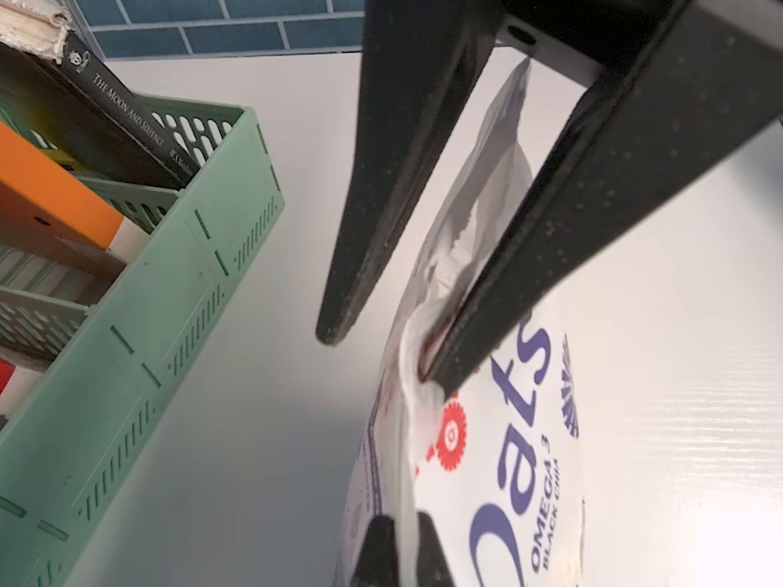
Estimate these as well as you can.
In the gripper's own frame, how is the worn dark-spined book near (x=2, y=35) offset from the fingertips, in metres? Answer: 0.159 left, 0.051 up, 0.162 forward
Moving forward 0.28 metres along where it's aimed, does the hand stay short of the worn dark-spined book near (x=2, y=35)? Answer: no
